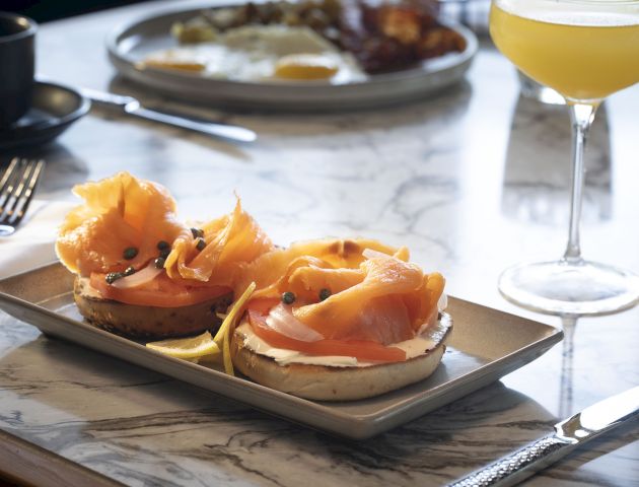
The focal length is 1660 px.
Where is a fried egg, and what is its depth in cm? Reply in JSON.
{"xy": [264, 56], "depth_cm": 142.6}
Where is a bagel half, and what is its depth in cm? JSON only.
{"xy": [339, 376], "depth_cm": 71.7}
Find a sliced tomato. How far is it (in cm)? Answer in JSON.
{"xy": [326, 344], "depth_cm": 72.7}
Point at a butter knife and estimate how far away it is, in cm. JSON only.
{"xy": [170, 117], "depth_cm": 125.7}
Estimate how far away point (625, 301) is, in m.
0.886
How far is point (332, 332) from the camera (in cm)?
73.0
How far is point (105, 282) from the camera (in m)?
0.796
